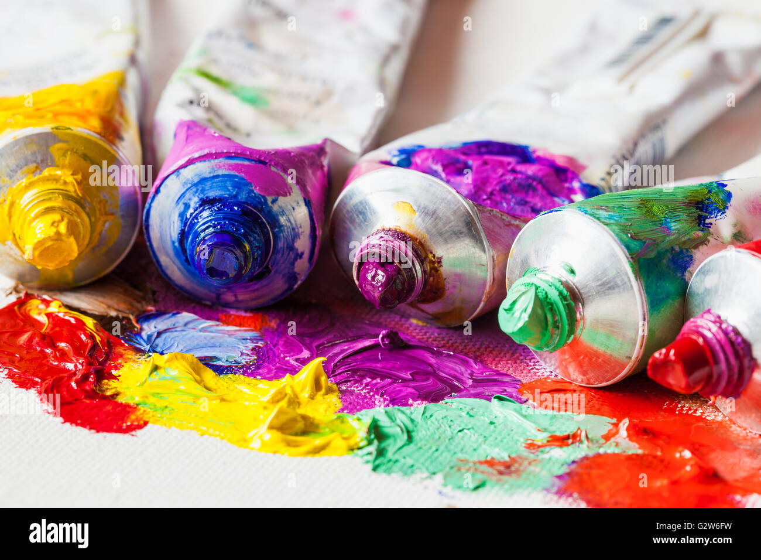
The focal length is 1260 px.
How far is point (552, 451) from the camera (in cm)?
18.7
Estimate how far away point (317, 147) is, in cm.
23.4
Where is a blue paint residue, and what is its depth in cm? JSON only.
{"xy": [195, 338], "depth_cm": 21.6}
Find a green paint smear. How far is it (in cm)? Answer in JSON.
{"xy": [481, 441], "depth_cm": 19.0}
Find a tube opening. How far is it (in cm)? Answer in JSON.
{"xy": [705, 359], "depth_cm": 17.9}
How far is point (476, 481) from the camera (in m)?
0.181
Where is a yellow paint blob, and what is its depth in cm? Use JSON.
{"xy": [239, 405], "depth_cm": 19.6}
